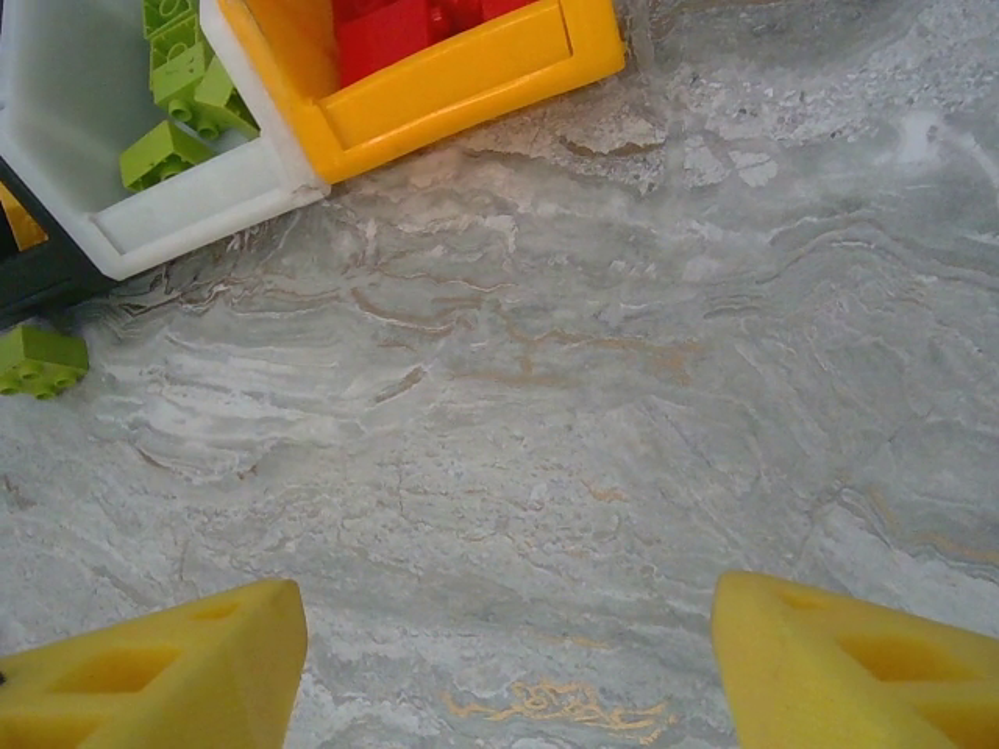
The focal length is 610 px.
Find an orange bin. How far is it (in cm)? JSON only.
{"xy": [550, 47], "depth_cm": 19.7}
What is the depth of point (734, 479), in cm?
18.6
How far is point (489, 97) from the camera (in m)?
0.205
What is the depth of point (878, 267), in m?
0.182
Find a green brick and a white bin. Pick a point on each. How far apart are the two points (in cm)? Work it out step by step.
Green brick: pixel (42, 362), depth ≈ 29.4 cm
White bin: pixel (78, 105), depth ≈ 28.4 cm
Gap in the image plane ≈ 12.4 cm
Depth gap = 29.4 - 28.4 = 1.0 cm
Straight-line distance = sqrt(gap in the image plane^2 + depth gap^2) = sqrt(12.4^2 + 1.0^2) = 12.4 cm
